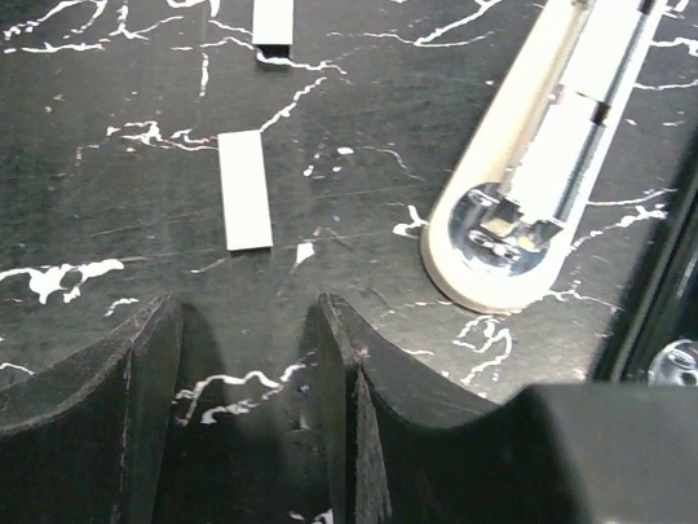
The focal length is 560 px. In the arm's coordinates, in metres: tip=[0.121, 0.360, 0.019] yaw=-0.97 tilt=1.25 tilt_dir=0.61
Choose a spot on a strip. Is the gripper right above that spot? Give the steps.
Strip: at (248, 234)
Going straight down, the gripper lands at: (247, 312)
Error right in the image: about 0.001 m
Error up in the image: about 0.020 m
Image right, in the arm's axes = (cos(yaw), sin(yaw)) = (cos(-0.97), sin(-0.97)) = (0.565, -0.825)
Image up, in the arm's axes = (-sin(yaw), cos(yaw)) = (0.825, 0.565)
Move = error right * image right + error up * image up = 0.001 * (0.565, -0.825) + 0.020 * (0.825, 0.565) = (0.017, 0.010) m
Goal = tip + move = (0.121, 0.360) + (0.017, 0.010) = (0.138, 0.370) m
Distance to move = sqrt(0.017^2 + 0.010^2) = 0.01972 m
Lined up (within 0.02 m)? 0.01972 < 0.02, so yes
